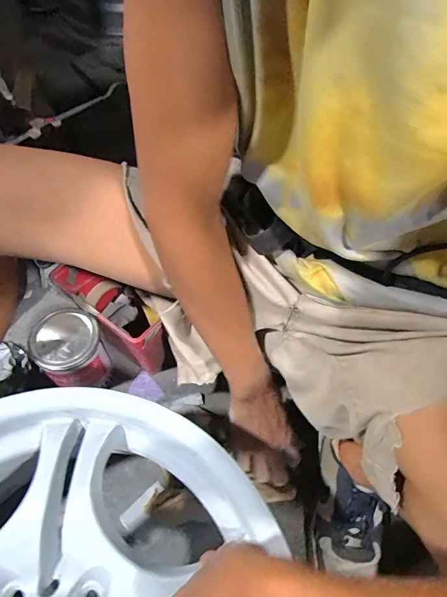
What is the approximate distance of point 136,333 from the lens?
0.67 m

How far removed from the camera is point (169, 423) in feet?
1.28

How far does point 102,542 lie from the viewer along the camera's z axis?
344 millimetres

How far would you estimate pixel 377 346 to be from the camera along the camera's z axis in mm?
353

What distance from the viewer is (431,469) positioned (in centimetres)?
27.5

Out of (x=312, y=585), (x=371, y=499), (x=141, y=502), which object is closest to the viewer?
(x=312, y=585)

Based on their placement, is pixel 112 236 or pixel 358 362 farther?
pixel 112 236

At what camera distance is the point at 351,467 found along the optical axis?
482 mm

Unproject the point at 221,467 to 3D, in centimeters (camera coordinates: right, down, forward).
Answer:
(-0.2, 16.8, 36.6)

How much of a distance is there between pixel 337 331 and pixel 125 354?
444 mm

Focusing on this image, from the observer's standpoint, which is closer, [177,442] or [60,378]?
[177,442]

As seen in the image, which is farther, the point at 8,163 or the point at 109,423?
the point at 109,423

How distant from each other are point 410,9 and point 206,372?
1.454ft

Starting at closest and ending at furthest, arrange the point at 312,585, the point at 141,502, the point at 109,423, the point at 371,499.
1. the point at 312,585
2. the point at 109,423
3. the point at 371,499
4. the point at 141,502

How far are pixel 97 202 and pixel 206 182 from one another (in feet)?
0.55

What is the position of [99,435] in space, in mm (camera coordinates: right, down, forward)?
(-135, 149, 400)

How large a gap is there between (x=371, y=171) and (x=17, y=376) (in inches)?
24.26

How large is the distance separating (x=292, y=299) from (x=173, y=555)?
0.42 meters

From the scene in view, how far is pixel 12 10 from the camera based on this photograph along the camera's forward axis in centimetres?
40.7

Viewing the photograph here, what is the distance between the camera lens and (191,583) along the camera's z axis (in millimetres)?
245

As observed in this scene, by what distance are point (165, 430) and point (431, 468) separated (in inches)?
9.74

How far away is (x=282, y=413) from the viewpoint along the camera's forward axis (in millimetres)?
487

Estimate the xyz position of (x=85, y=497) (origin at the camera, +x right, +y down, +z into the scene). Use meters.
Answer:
(-0.135, 0.195, 0.361)
